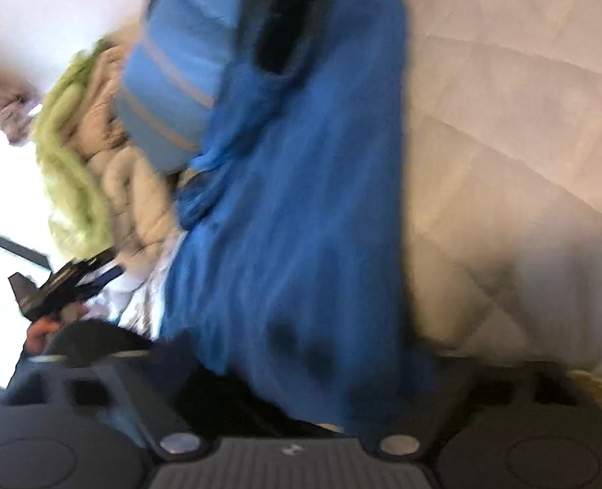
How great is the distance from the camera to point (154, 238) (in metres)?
1.011

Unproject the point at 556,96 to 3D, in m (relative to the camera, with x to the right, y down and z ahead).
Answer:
(0.087, -0.050, 0.097)

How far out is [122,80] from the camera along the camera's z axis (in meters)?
0.820

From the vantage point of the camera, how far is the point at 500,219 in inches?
4.30

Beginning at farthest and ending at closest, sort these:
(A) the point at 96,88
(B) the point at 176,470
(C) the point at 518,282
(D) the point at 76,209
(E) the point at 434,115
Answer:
1. (A) the point at 96,88
2. (D) the point at 76,209
3. (E) the point at 434,115
4. (C) the point at 518,282
5. (B) the point at 176,470

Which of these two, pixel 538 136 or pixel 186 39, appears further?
pixel 186 39

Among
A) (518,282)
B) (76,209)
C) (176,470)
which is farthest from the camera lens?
(76,209)

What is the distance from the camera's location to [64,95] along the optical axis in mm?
1042

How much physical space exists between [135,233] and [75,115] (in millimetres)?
501

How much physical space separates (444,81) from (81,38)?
4.894ft

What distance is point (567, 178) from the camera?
9.0 cm

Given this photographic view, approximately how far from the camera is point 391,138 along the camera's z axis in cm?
16.9

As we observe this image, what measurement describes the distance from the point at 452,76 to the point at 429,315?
107 mm

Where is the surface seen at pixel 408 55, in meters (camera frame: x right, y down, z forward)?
(0.061, -0.106, 0.184)

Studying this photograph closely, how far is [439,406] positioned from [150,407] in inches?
2.31

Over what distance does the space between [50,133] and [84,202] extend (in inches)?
12.58

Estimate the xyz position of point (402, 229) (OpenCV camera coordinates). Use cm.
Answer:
(4.2, -0.6, 15.2)

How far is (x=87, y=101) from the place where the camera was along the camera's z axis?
1075 mm

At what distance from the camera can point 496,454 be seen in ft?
0.158

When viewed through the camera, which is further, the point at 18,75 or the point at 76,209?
the point at 18,75

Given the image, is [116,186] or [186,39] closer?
[186,39]

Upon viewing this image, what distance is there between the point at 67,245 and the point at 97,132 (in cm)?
39.1

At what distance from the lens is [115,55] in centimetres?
117.7
